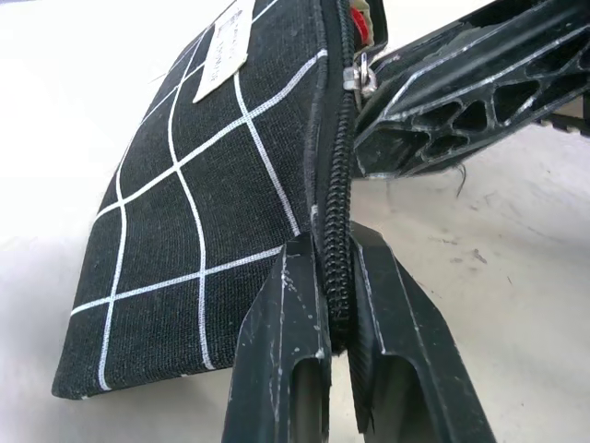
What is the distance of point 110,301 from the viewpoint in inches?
5.04

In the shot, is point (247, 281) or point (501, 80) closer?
point (501, 80)

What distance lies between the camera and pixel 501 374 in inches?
5.30

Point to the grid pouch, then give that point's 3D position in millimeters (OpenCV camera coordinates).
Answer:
[183, 212], at (-39, -4, 128)

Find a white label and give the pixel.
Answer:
[226, 46]

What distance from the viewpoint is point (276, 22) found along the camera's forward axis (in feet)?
0.395

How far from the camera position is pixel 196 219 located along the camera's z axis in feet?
0.379

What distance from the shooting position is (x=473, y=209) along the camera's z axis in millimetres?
183

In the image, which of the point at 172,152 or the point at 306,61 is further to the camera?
the point at 172,152

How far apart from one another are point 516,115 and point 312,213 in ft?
0.182

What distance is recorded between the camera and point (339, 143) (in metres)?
0.076

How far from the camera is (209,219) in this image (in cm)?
11.9

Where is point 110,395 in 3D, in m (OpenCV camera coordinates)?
(-0.063, 0.059, 0.122)

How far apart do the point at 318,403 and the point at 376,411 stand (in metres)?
0.012

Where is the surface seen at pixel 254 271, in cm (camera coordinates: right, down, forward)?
(-1.1, 1.4, 10.4)

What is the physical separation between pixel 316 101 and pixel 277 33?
1.70 inches

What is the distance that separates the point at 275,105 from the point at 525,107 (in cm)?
6.7

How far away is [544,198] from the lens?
193 millimetres
